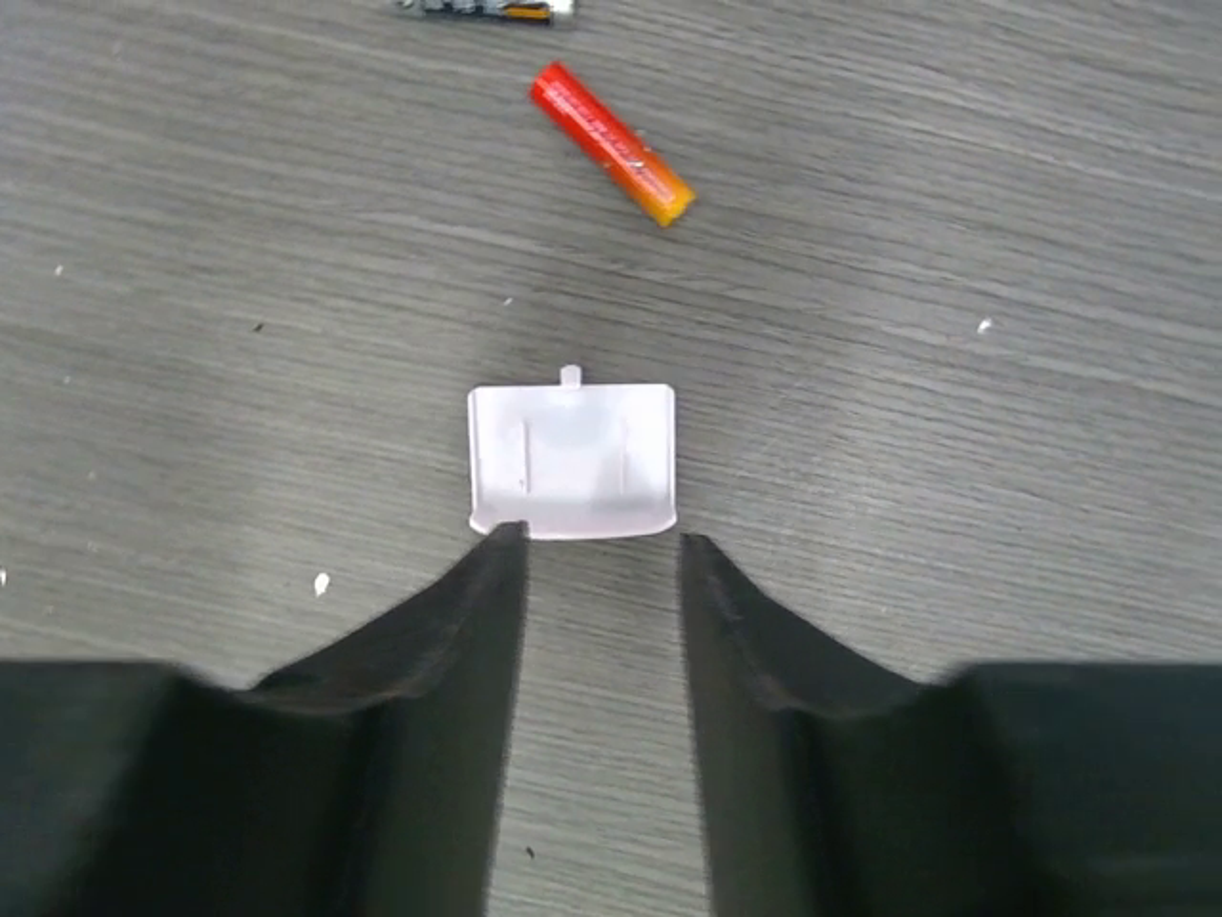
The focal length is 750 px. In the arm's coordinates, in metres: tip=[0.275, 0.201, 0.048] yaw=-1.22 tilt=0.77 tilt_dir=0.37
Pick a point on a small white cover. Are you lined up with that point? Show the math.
Small white cover: pixel (569, 457)
Going straight down, the gripper lands at: (605, 519)
Error right in the picture ≈ -0.008 m
Error up in the picture ≈ 0.015 m
Picture right, in the arm's axes = (cos(yaw), sin(yaw)) = (cos(-1.22), sin(-1.22)) = (0.344, -0.939)
Picture up, in the arm's axes = (-sin(yaw), cos(yaw)) = (0.939, 0.344)
Move = error right × picture right + error up × picture up = -0.008 × (0.344, -0.939) + 0.015 × (0.939, 0.344) = (0.011, 0.013) m
New position = tip + move = (0.275, 0.201) + (0.011, 0.013) = (0.286, 0.214) m
Length of the move = √(0.011² + 0.013²) = 0.017 m
Lined up (within 0.02 m)? 0.017 < 0.02, so yes
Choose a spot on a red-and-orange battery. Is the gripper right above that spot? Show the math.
Red-and-orange battery: pixel (608, 142)
Going straight down, the gripper lands at: (605, 519)
Error right in the picture ≈ 0.001 m
Error up in the picture ≈ 0.085 m
Picture right, in the arm's axes = (cos(yaw), sin(yaw)) = (cos(-1.22), sin(-1.22)) = (0.344, -0.939)
Picture up, in the arm's axes = (-sin(yaw), cos(yaw)) = (0.939, 0.344)
Move = error right × picture right + error up × picture up = 0.001 × (0.344, -0.939) + 0.085 × (0.939, 0.344) = (0.080, 0.028) m
New position = tip + move = (0.275, 0.201) + (0.080, 0.028) = (0.355, 0.229) m
Length of the move = √(0.080² + 0.028²) = 0.085 m
Lined up (within 0.02 m)? 0.085 ≥ 0.02, so no
